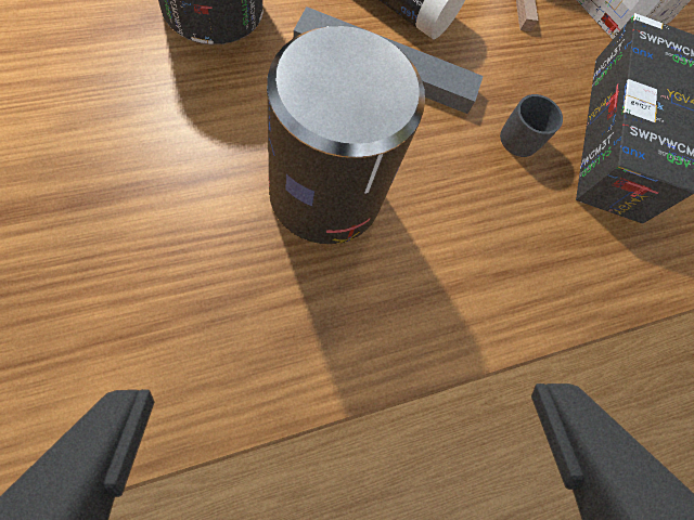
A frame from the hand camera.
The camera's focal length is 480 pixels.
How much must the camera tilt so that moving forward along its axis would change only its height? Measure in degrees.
22°
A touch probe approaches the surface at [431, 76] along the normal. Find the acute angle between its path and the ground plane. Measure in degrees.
90°
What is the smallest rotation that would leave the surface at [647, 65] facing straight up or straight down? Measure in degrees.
0°
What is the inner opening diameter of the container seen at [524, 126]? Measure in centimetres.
3 cm
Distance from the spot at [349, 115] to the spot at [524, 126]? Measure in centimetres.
17 cm
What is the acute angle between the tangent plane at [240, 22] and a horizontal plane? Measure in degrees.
90°
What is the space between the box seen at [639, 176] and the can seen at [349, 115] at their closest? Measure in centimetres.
14 cm
